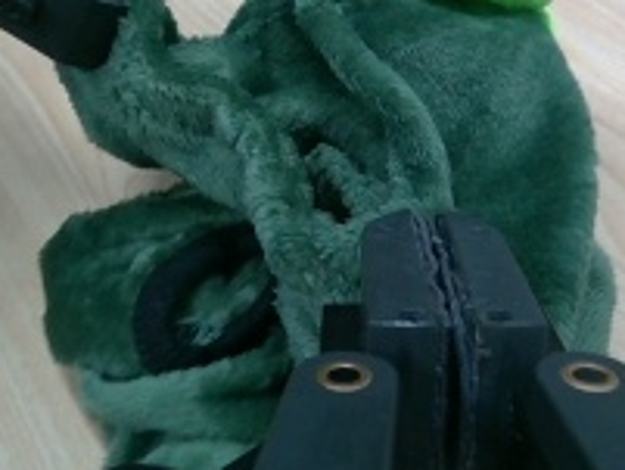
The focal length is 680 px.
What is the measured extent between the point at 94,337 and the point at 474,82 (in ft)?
0.355

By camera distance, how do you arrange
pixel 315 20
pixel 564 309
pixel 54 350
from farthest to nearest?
pixel 54 350
pixel 315 20
pixel 564 309

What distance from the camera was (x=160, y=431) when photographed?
0.518ft

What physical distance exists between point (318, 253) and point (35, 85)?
21.9cm

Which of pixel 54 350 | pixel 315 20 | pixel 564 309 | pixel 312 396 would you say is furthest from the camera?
pixel 54 350

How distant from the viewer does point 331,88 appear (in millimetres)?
159

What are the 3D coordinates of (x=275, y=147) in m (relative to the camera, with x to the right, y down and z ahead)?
(-0.007, -0.018, 0.140)

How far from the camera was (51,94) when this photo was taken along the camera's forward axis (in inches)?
11.32

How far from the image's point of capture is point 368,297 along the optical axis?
0.085 meters

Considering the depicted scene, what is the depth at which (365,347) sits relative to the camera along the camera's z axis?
0.081m

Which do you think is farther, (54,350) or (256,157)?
(54,350)

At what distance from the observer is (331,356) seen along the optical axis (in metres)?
0.075

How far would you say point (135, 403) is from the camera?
15.5cm

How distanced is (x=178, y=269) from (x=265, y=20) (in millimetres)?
67

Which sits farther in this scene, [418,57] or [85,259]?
[85,259]

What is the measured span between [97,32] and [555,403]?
143 mm

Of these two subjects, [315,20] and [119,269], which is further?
[119,269]

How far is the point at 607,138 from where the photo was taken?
0.222 m

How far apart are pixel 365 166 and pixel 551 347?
0.072 m

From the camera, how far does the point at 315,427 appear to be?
0.063 metres

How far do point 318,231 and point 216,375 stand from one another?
42mm

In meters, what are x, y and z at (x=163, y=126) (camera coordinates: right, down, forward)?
(-0.036, -0.026, 0.167)

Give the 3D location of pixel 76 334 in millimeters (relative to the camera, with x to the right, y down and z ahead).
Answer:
(-59, 25, 175)
